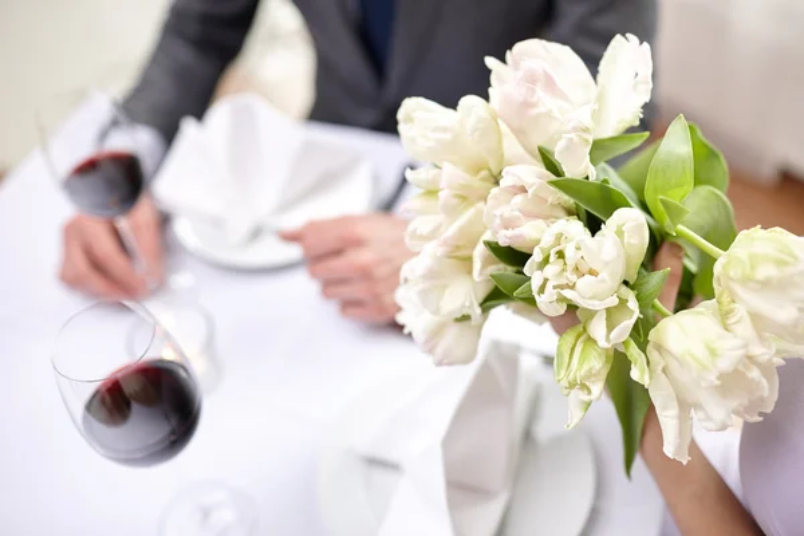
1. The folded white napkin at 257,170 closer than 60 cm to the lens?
No.
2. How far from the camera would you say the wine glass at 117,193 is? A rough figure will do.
Roughly 90 cm.
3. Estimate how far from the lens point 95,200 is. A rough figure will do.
Roughly 89 cm.
